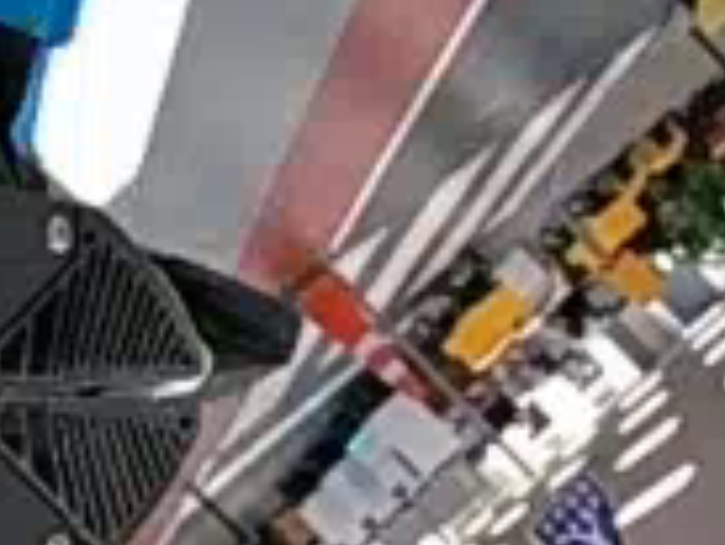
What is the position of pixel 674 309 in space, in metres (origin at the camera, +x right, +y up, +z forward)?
(2.818, -0.327, 10.082)

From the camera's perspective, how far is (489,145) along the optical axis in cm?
599.3

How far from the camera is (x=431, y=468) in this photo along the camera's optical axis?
8696 mm

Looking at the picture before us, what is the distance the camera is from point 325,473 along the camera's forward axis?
8.818 metres

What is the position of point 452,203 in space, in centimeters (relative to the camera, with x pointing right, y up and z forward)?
(51.2, 37.1, 639.2)

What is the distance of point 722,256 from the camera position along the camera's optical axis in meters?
9.908

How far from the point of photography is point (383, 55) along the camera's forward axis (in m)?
3.756

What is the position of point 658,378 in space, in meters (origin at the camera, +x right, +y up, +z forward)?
(2.652, -0.942, 9.973)

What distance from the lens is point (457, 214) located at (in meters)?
6.594

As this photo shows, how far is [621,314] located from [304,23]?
23.281 ft

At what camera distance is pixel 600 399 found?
9.430 metres

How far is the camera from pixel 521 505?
29.201 feet

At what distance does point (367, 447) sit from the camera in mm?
8770
